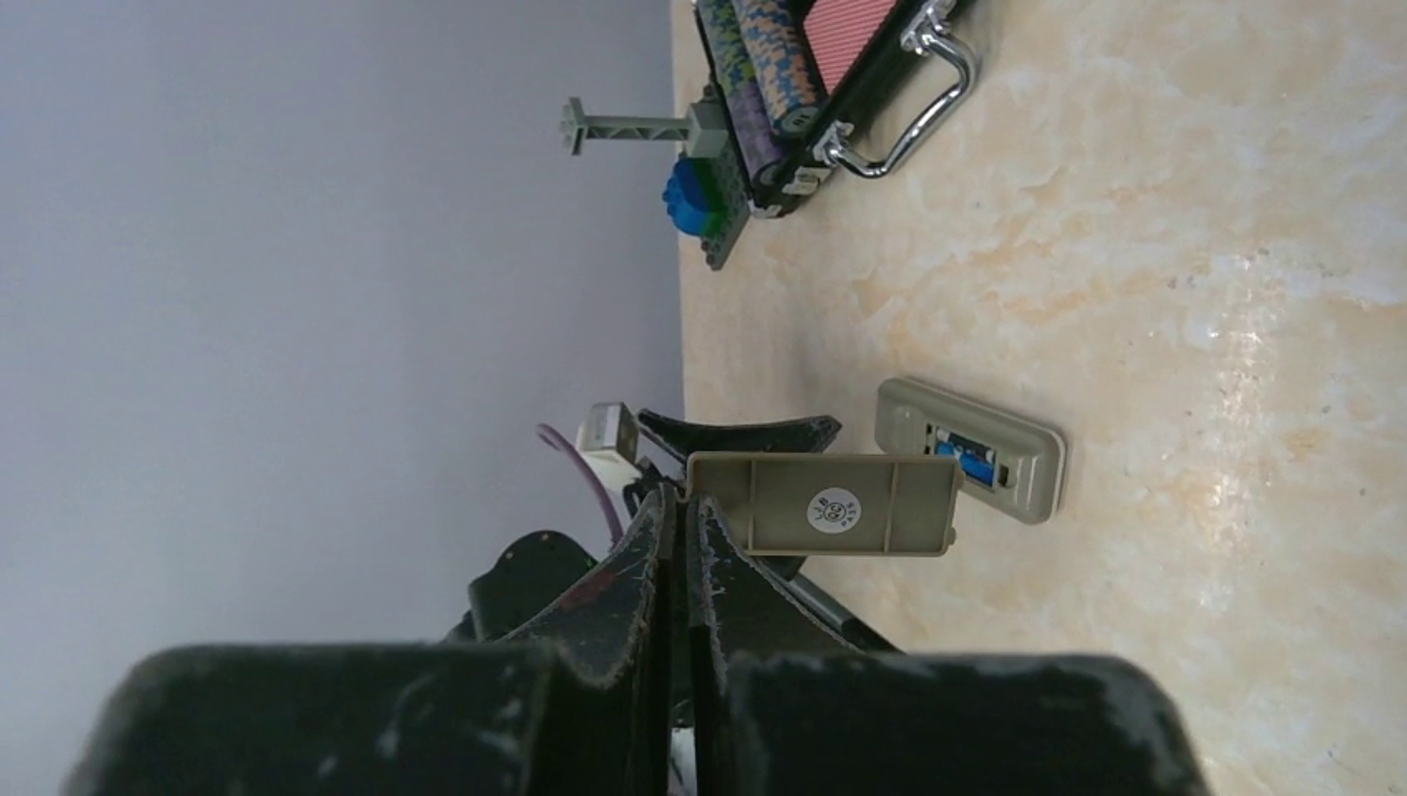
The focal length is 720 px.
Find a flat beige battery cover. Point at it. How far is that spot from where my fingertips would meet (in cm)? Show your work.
Where the fingertips would meet: at (684, 502), depth: about 14.9 cm
Flat beige battery cover: at (825, 506), depth: about 15.3 cm
Forward = object depth - fingertip depth = 15.3 - 14.9 = 0.4 cm
Right of the fingertips: about 3.0 cm
Down from the fingertips: about 0.2 cm
Straight-line distance = sqrt(forward^2 + right^2 + down^2) = sqrt(0.4^2 + 3.0^2 + 0.2^2) = 3.0 cm
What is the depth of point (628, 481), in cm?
49.0
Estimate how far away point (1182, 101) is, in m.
0.284
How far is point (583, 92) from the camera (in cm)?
72.5
